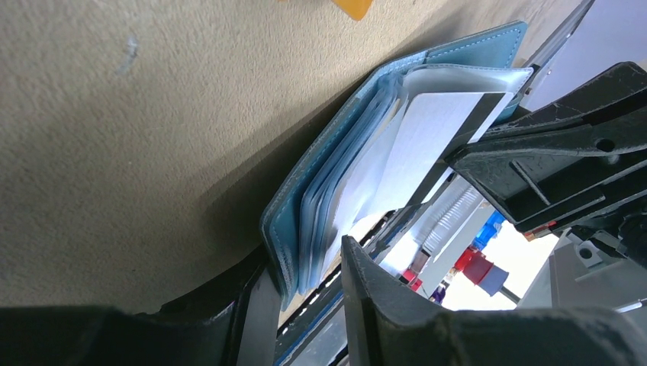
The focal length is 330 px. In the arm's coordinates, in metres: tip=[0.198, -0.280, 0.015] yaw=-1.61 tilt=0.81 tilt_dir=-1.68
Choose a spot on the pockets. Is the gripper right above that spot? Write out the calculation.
Pockets: pixel (343, 191)
Where the gripper would land: (310, 239)
Gap right in the image ≈ 0.013 m
Gap up in the image ≈ 0.030 m
Image right, in the arm's axes = (cos(yaw), sin(yaw)) = (cos(-1.61), sin(-1.61)) = (-0.039, -0.999)
Image up, in the arm's axes = (-sin(yaw), cos(yaw)) = (0.999, -0.039)
Move = gap right × image right + gap up × image up = 0.013 × (-0.039, -0.999) + 0.030 × (0.999, -0.039) = (0.029, -0.014) m
Target = tip + move = (0.198, -0.280) + (0.029, -0.014) = (0.227, -0.294) m
Distance to move = √(0.029² + (-0.014)²) = 0.032 m
Lined up (within 0.02 m)? 0.032 ≥ 0.02, so no
